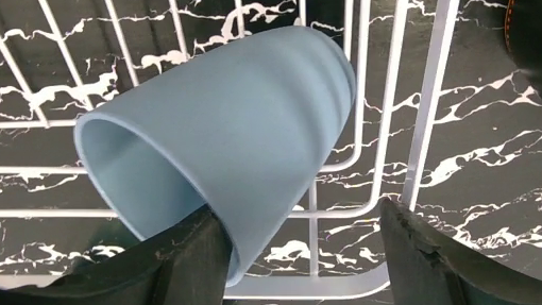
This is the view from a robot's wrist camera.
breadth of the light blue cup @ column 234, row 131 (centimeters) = 7
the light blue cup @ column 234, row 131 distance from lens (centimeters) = 13
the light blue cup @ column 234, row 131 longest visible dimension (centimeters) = 11
